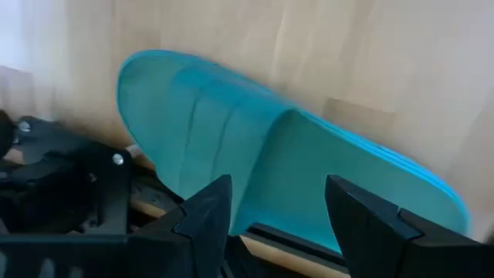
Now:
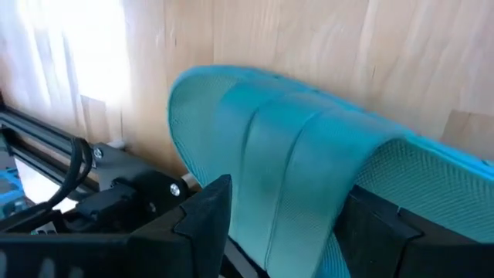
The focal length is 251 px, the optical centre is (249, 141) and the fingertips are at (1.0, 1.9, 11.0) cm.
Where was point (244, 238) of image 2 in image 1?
[186, 192]
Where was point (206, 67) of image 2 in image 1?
[155, 51]
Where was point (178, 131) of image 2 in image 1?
[125, 105]
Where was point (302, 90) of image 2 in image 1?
[235, 77]
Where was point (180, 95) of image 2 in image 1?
[129, 74]
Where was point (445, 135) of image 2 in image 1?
[324, 114]
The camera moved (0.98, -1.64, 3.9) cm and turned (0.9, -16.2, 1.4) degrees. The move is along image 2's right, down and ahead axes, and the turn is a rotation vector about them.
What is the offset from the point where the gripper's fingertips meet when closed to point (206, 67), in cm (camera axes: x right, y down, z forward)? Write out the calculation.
Match in image 1: (155, 51)
Lens distortion: small
Without the rotation = (155, 51) rotated by (-0.9, 16.2, -1.4) degrees = (228, 62)
Shift in x = 228 - 206 = 22 px
Pixels from centre = 228 - 249 = -21 px
Depth = (focal length · move right - pixels from centre · move ahead) / shift = (251 · 0.98 - (-21) · 3.9) / 22 = (245.98 - (-81.9)) / 22 = 327.88 / 22 = 14.9 cm
Right of the camera = (x - centre x) · depth / focal length = (206 - 249) · 14.9 / 251 = -2.6 cm
Down from the camera = (y - centre y) · depth / focal length = (67 - 141) · 14.9 / 251 = -4.4 cm
Offset = (right, down, depth) - fingertips = (-2.6, -4.4, 14.9) - (1.0, 1.9, 11.0) = (-3.6, -6.3, 3.9) cm
Between the fingers? no
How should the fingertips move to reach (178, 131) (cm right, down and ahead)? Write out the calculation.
Match in image 1: (125, 105)
Lens distortion: small
Without the rotation = (125, 105) rotated by (-0.9, 16.2, -1.4) degrees = (204, 114)
Shift in x = 204 - 178 = 26 px
Pixels from centre = 204 - 249 = -45 px
Depth = (focal length · move right - pixels from centre · move ahead) / shift = (251 · 0.98 - (-45) · 3.9) / 26 = (245.98 - (-175.5)) / 26 = 421.48 / 26 = 16.2 cm
Right of the camera = (x - centre x) · depth / focal length = (178 - 249) · 16.2 / 251 = -4.6 cm
Down from the camera = (y - centre y) · depth / focal length = (131 - 141) · 16.2 / 251 = -0.6 cm
Offset = (right, down, depth) - fingertips = (-4.6, -0.6, 16.2) - (1.0, 1.9, 11.0) = (-5.6, -2.5, 5.2) cm
Between the fingers? no
